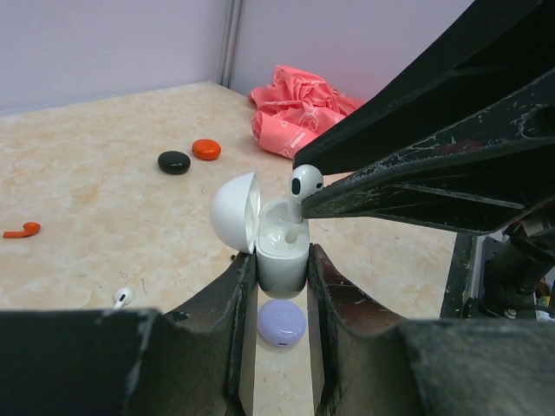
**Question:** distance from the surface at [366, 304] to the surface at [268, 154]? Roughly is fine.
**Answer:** 0.58m.

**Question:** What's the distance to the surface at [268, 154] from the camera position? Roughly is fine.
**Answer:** 0.65m.

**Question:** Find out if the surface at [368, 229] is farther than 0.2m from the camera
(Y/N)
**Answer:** Y.

